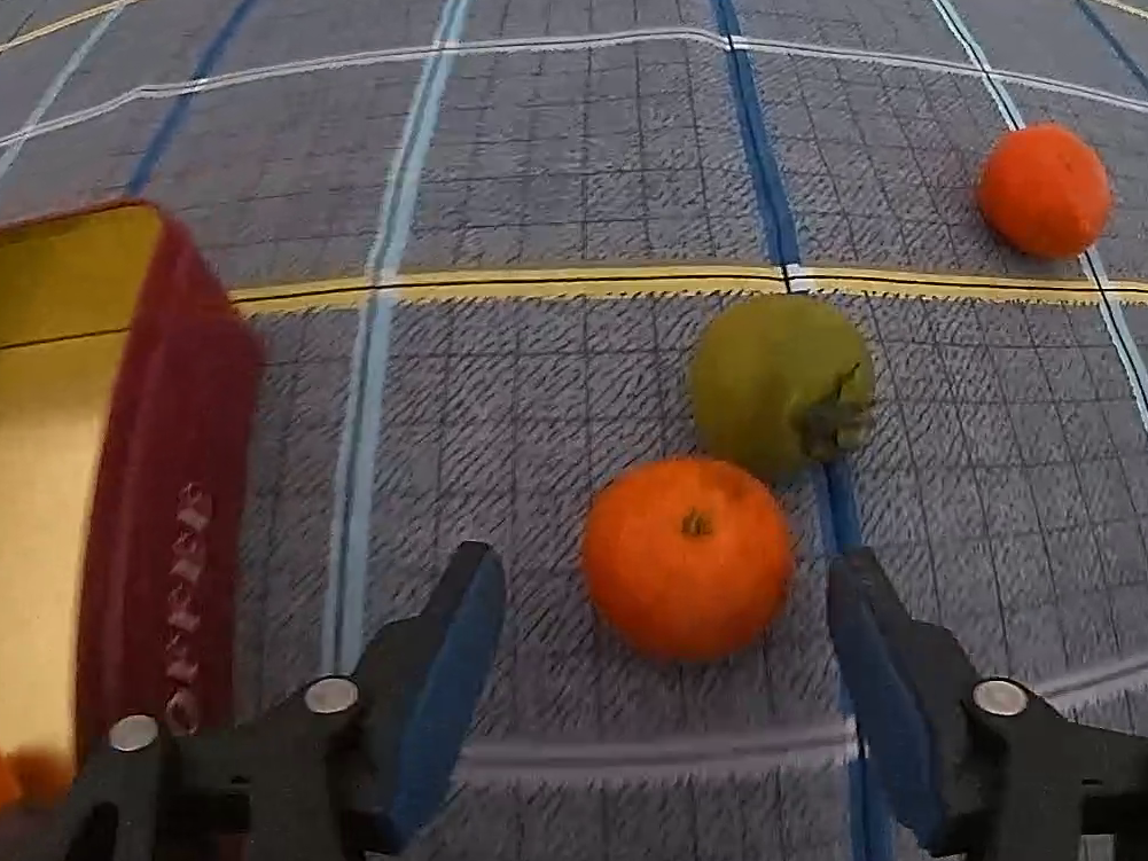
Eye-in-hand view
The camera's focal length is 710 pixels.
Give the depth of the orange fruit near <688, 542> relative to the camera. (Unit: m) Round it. 0.11 m or so.
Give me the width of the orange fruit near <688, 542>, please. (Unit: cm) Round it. Something like 4 cm.
